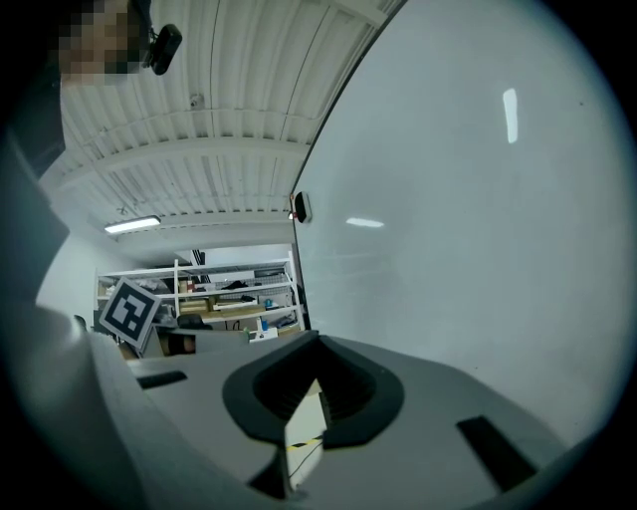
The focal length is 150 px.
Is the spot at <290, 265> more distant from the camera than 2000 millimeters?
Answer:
yes
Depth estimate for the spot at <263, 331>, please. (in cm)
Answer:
~196.4 centimeters
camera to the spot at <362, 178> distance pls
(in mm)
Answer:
~276 millimeters
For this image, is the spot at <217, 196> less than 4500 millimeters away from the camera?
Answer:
yes
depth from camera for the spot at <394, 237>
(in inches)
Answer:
~8.8 inches
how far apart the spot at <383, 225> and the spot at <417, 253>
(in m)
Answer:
~0.077 meters
